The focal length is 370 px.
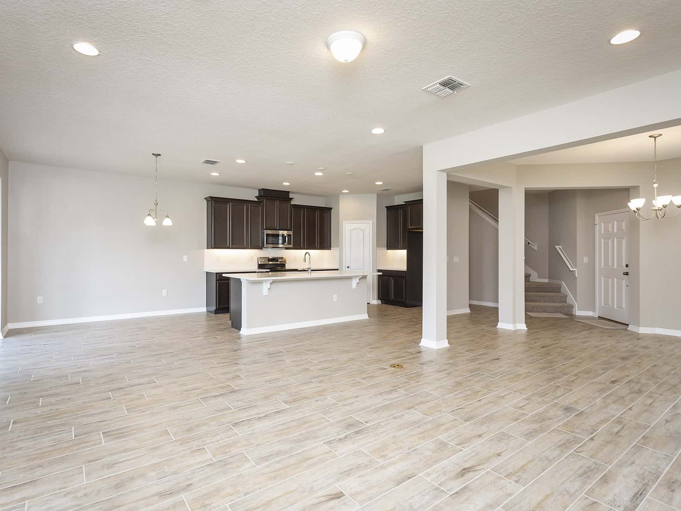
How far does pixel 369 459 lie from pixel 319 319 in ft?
14.3

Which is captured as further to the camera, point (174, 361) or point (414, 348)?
point (414, 348)

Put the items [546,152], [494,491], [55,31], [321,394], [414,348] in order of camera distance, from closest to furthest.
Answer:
[494,491] < [55,31] < [321,394] < [546,152] < [414,348]

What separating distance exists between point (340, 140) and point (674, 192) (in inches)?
206

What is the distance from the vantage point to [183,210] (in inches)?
298

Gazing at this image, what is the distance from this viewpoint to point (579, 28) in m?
2.46

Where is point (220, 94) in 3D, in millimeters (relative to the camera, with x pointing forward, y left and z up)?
(3418, 1111, 1482)

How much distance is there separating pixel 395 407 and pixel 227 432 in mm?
1325

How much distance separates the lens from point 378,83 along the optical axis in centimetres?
321

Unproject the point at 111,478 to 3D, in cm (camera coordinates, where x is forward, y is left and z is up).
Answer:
(204, 127, -123)

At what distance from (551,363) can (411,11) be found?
3.95 m

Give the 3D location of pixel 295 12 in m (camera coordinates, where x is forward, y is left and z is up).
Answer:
(2.25, 0.27, 1.47)

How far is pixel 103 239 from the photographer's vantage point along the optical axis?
674 cm

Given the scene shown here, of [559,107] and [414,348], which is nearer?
[559,107]

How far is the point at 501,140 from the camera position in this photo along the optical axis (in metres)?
4.28

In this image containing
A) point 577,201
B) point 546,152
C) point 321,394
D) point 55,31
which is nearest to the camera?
point 55,31

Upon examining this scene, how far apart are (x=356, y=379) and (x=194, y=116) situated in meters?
3.23

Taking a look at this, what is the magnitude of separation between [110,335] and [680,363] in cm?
741

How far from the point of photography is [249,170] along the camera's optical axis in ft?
21.6

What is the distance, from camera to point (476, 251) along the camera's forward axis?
9.48m

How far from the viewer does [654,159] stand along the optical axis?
565 centimetres

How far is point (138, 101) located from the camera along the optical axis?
353 cm
